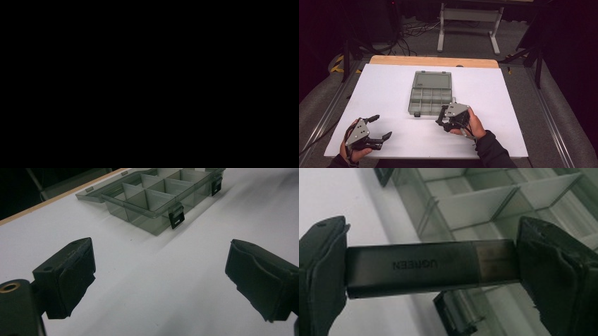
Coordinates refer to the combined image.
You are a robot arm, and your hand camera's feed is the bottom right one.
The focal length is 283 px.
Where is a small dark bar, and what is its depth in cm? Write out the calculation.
Pixel: (429, 268)
Edge pixels: (346, 273), (517, 261)
Size in pixels = sqrt((517 - 346)^2 + (273 - 261)^2) = 171 px
True size: about 5.2 cm
Distance = focal length * true size / size in pixels = 283 * 5.2 / 171 = 8.6 cm
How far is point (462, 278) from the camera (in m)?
0.083
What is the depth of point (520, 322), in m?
0.175
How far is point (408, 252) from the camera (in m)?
0.085
